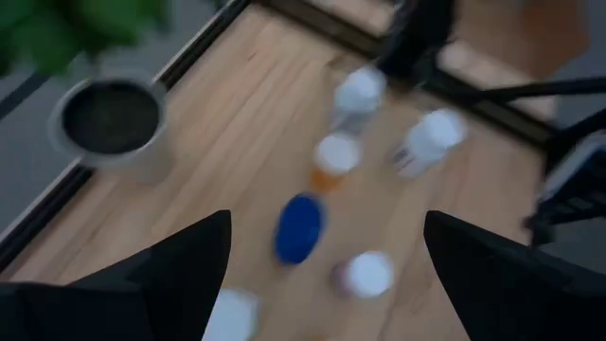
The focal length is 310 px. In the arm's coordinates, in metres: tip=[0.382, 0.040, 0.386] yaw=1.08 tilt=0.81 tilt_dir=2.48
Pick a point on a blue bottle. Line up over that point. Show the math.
Blue bottle: at (299, 228)
Spot straight below the gripper: (276, 289)
Offset right in the image: about 0.011 m
Offset up in the image: about 0.042 m
Image right, in the arm's axes = (cos(yaw), sin(yaw)) = (cos(1.08), sin(1.08)) = (0.471, 0.882)
Image up, in the arm's axes = (-sin(yaw), cos(yaw)) = (-0.882, 0.471)
Move = offset right * image right + offset up * image up = 0.011 * (0.471, 0.882) + 0.042 * (-0.882, 0.471) = (-0.032, 0.029) m
Target = tip + move = (0.382, 0.040) + (-0.032, 0.029) = (0.350, 0.069) m
Length of the move = sqrt((-0.032)^2 + 0.029^2) = 0.043 m
Already lined up (within 0.02 m)? 0.043 >= 0.02, so no
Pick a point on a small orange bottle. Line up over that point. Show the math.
Small orange bottle: at (337, 155)
Spot straight below the gripper: (276, 289)
Offset right in the image: about 0.056 m
Offset up in the image: about 0.129 m
Image right, in the arm's axes = (cos(yaw), sin(yaw)) = (cos(1.08), sin(1.08)) = (0.471, 0.882)
Image up, in the arm's axes = (-sin(yaw), cos(yaw)) = (-0.882, 0.471)
Move = offset right * image right + offset up * image up = 0.056 * (0.471, 0.882) + 0.129 * (-0.882, 0.471) = (-0.087, 0.110) m
Target = tip + move = (0.382, 0.040) + (-0.087, 0.110) = (0.295, 0.150) m
Length of the move = sqrt((-0.087)^2 + 0.110^2) = 0.140 m
Already lined up (within 0.02 m)? 0.140 >= 0.02, so no
